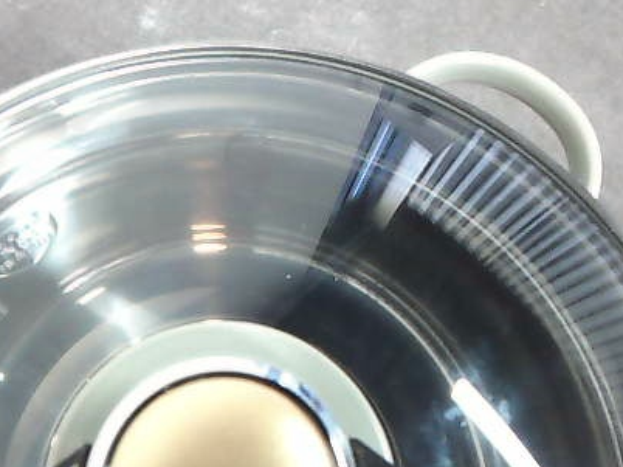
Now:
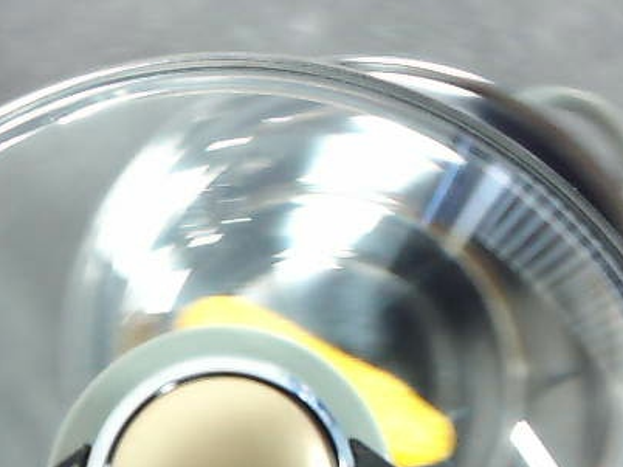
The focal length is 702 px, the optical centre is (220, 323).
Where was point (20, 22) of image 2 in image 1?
out of view
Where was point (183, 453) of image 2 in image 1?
moved
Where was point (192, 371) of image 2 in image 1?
moved
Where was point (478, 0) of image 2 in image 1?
out of view
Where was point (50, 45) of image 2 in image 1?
out of view
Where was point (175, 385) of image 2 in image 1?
moved
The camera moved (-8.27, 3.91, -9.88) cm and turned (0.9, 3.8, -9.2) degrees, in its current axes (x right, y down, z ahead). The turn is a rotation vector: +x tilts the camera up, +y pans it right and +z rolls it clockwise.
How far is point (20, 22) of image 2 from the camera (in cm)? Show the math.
Match in image 1: out of view, so can't triangulate
Depth ~ 43.8 cm
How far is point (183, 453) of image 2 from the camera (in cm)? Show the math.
Match in image 1: it moved, so can't triangulate
Depth ~ 11.0 cm
